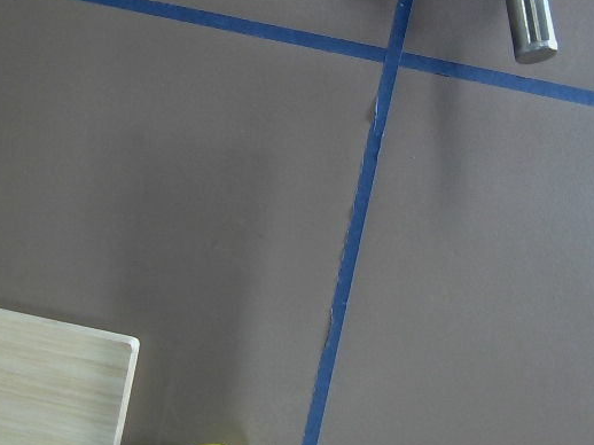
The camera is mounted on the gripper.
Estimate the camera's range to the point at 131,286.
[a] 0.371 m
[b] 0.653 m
[a]

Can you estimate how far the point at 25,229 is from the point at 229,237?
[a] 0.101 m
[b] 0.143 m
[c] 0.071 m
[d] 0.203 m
[b]

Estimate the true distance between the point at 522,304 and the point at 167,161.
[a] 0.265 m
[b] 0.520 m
[a]

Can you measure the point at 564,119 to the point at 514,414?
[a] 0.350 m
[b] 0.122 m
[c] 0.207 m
[c]

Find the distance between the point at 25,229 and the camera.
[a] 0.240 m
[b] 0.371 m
[b]

